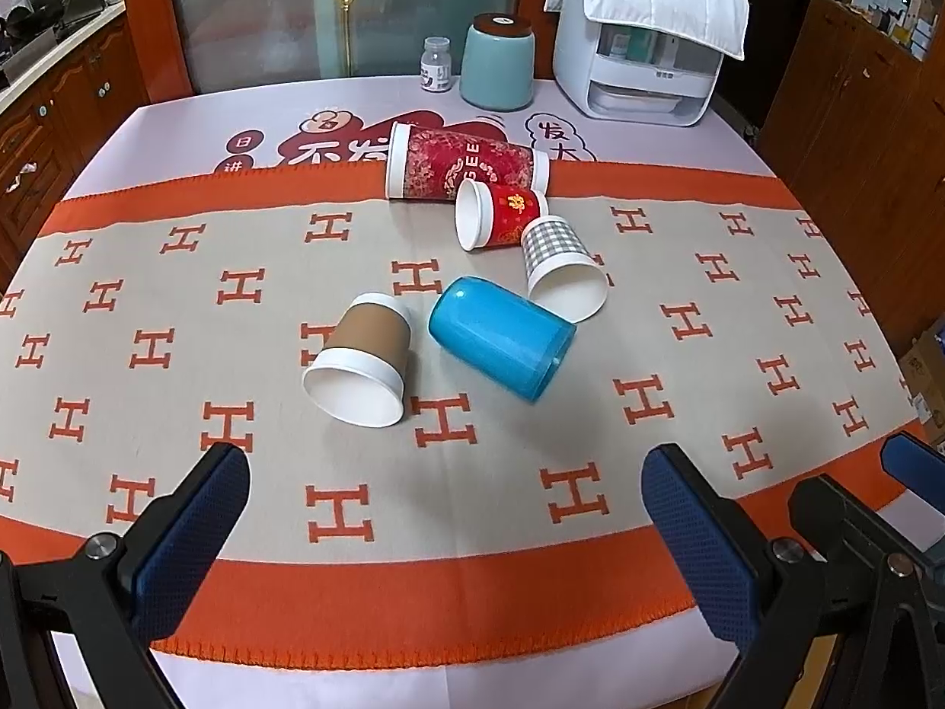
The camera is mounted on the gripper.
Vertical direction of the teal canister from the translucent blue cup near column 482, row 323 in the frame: up
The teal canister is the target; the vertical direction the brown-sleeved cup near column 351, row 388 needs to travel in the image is up.
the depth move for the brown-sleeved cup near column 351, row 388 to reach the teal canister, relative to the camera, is farther
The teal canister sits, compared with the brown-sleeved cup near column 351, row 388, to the right in the photo.
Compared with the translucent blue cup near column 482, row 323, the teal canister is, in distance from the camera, farther.
